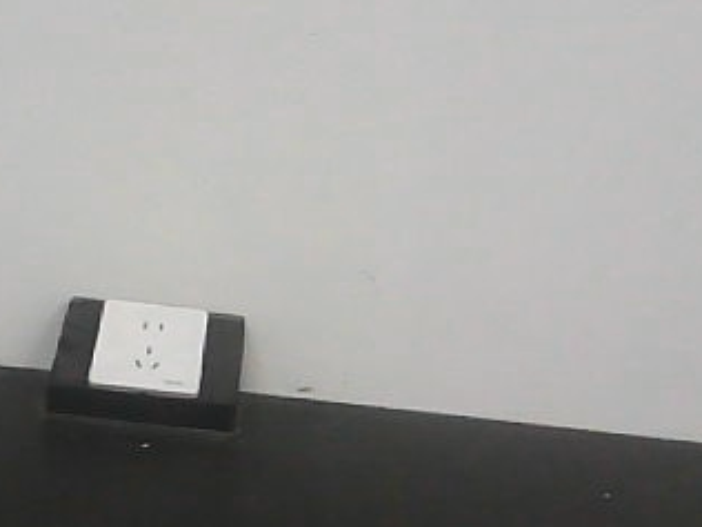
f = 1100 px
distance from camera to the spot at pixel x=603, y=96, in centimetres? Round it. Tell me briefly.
The estimated depth of the spot at pixel x=603, y=96 from the camera is 90 cm.
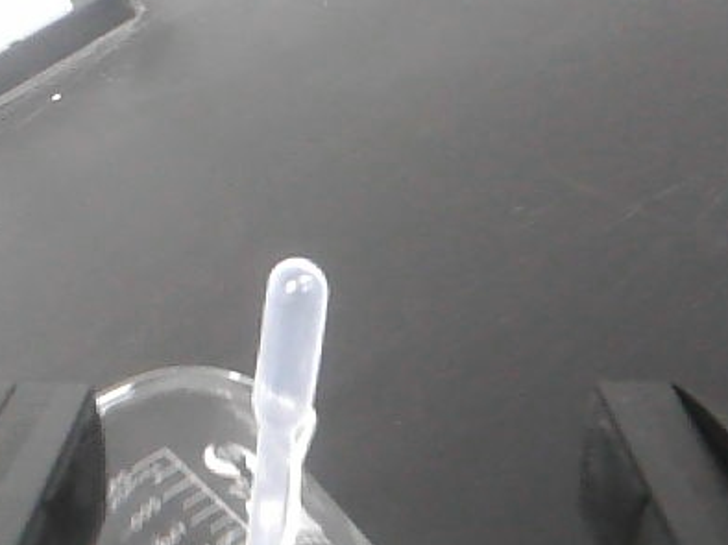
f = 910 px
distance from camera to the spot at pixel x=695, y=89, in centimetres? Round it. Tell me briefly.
The estimated depth of the spot at pixel x=695, y=89 from the camera is 33 cm.
